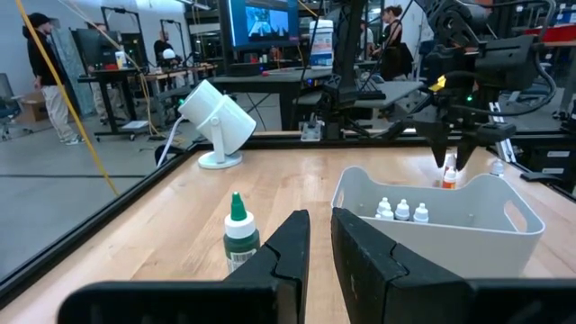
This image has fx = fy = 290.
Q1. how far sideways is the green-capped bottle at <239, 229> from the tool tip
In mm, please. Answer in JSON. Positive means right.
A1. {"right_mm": -56}

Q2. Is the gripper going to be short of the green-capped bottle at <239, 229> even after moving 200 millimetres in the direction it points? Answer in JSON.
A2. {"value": false}

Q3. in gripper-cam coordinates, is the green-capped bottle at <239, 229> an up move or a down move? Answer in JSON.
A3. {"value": "down"}

